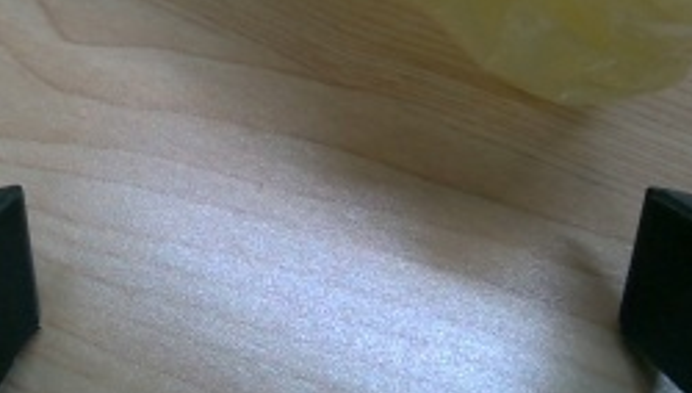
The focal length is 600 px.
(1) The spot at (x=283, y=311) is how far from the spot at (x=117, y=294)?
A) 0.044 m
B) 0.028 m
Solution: B) 0.028 m
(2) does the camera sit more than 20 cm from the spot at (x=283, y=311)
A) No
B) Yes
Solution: A) No
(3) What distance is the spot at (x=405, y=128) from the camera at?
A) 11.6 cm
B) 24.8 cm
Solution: A) 11.6 cm
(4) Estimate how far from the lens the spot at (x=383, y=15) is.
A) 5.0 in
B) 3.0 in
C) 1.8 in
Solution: A) 5.0 in
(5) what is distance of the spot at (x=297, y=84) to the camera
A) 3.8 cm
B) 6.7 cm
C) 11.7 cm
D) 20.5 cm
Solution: C) 11.7 cm
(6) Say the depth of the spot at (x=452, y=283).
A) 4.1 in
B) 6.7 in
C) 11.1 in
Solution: A) 4.1 in
